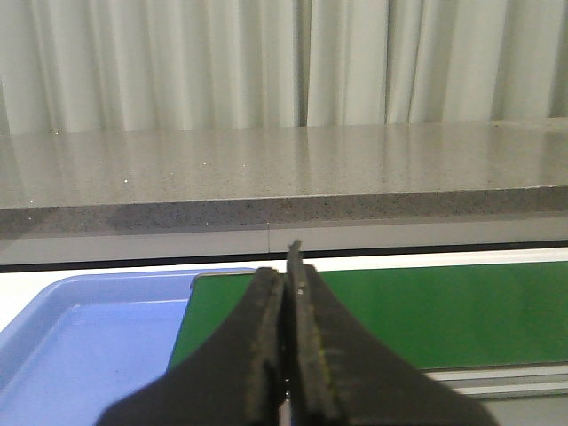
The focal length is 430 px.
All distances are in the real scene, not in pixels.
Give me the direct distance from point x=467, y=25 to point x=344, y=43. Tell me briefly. approx 32.6 centimetres
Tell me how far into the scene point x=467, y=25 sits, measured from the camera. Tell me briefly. 115.5 centimetres, roughly.
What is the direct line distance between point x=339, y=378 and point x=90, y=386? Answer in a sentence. It's about 39.7 centimetres.
